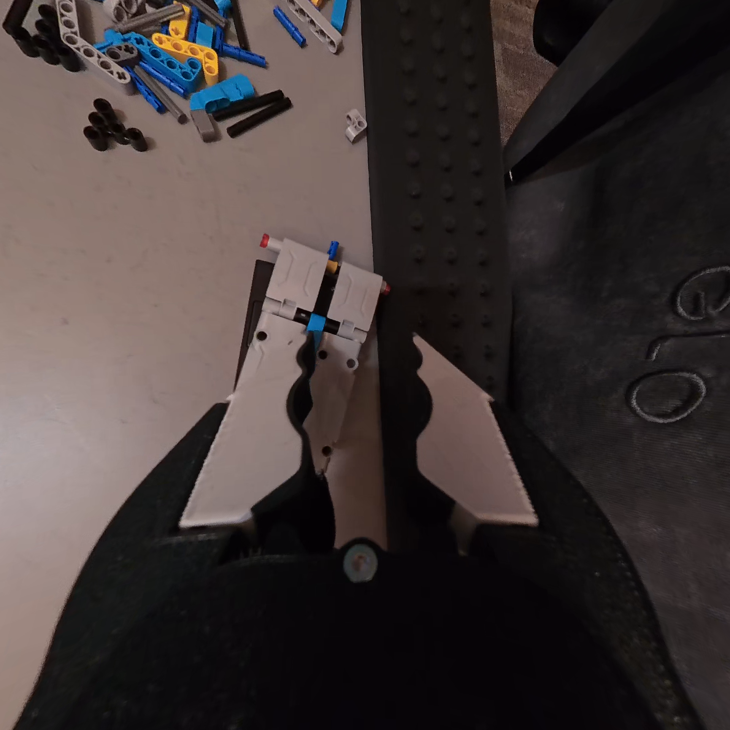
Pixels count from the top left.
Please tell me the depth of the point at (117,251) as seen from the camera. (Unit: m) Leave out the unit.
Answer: 0.161
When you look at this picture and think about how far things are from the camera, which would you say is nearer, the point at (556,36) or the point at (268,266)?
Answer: point at (268,266)
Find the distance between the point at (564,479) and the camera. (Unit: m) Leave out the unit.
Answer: 0.070
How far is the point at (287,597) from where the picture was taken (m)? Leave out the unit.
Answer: 0.047
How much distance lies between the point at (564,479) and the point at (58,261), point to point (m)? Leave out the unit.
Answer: 0.228
